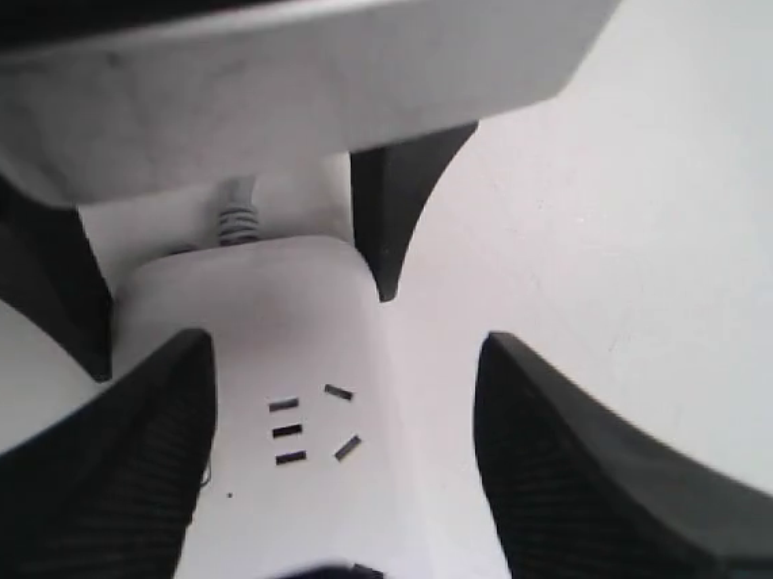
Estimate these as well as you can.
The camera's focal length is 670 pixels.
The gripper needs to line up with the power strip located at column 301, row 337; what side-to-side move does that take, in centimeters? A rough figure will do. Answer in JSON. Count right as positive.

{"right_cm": -1}

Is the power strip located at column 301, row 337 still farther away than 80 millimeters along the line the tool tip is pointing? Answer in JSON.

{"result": false}

